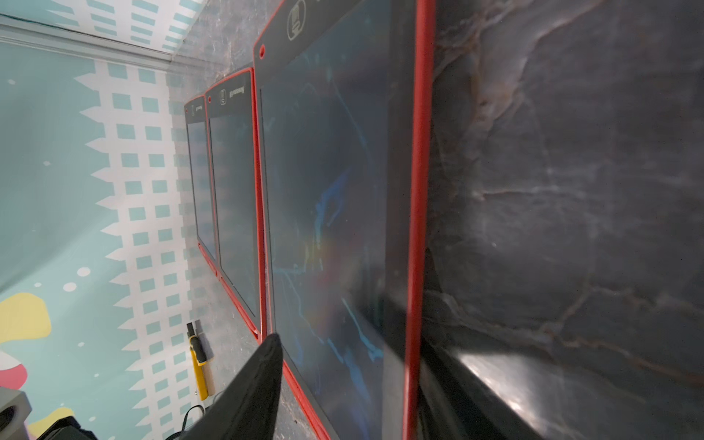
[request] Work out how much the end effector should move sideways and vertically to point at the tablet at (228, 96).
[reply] 10.7 centimeters to the left and 7.7 centimeters up to line up with the tablet at (228, 96).
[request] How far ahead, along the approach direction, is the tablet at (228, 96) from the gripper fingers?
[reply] 17.5 centimeters more.
